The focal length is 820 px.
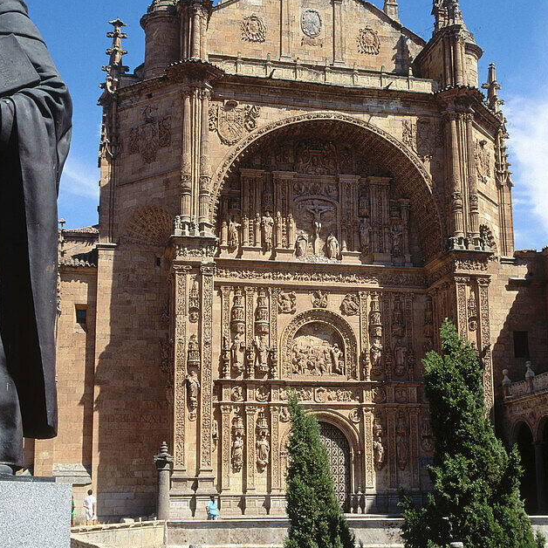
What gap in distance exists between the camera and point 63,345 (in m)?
27.5

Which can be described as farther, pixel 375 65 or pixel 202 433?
pixel 375 65

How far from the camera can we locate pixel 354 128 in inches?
1168

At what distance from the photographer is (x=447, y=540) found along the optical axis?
13.3 m

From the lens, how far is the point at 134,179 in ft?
93.9

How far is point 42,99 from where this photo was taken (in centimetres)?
436

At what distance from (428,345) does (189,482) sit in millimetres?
10042

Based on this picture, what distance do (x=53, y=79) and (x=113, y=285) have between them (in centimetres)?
2392

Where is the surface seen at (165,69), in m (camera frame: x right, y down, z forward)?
(-3.85, -7.26, 29.89)

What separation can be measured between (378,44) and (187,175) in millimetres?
10068

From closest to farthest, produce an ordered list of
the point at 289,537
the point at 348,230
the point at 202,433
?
the point at 289,537 < the point at 202,433 < the point at 348,230

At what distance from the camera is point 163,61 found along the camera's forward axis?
30.2m

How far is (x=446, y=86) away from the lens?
2985 cm

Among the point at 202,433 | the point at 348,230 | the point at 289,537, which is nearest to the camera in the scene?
the point at 289,537

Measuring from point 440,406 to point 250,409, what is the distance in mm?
14095

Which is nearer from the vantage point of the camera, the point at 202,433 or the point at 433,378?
the point at 433,378

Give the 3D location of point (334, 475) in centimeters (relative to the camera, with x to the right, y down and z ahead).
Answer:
(207, 687, 2767)

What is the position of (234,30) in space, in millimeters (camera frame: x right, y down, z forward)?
(-1440, -8921, 30790)

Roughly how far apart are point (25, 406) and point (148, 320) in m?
24.1

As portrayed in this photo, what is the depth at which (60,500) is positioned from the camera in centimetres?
404

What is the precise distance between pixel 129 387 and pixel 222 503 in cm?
489

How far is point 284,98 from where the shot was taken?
29325 mm

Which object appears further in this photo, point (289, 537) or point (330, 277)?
point (330, 277)
